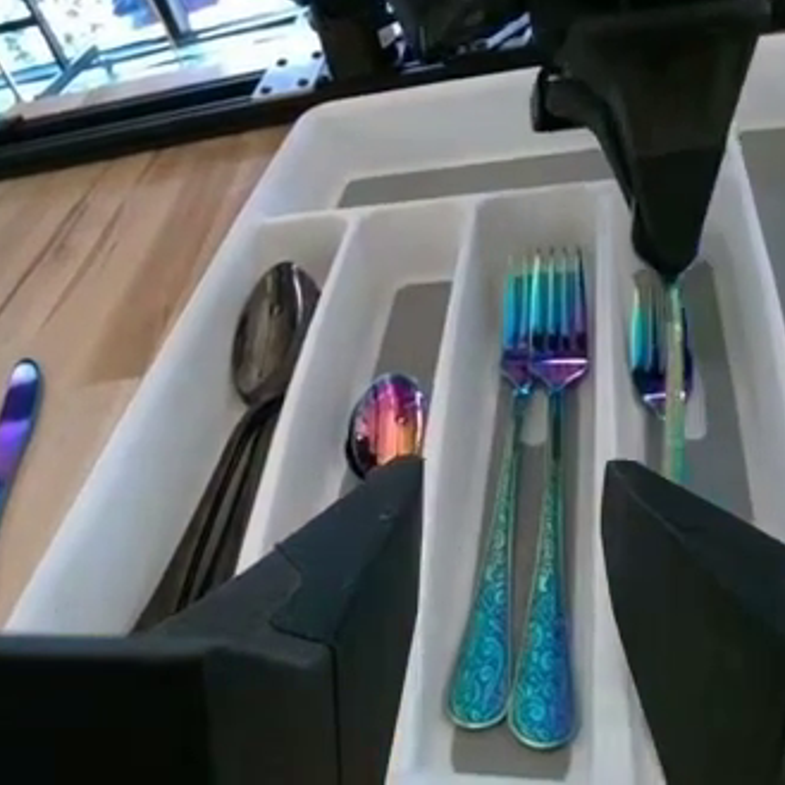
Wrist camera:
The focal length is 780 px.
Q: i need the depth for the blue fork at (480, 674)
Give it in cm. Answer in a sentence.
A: Looking through the camera, the blue fork at (480, 674) is about 24 cm away.
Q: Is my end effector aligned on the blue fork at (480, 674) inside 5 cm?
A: no
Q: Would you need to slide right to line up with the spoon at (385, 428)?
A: no
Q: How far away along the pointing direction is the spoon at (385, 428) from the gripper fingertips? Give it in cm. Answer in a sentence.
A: The approach depth from the fingertips to the spoon at (385, 428) is about 18 cm.
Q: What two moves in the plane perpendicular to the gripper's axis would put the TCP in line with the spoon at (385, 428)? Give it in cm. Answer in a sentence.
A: The alignment correction needed for the spoon at (385, 428) in the gripper's frame is 3 cm to the left and 7 cm down.
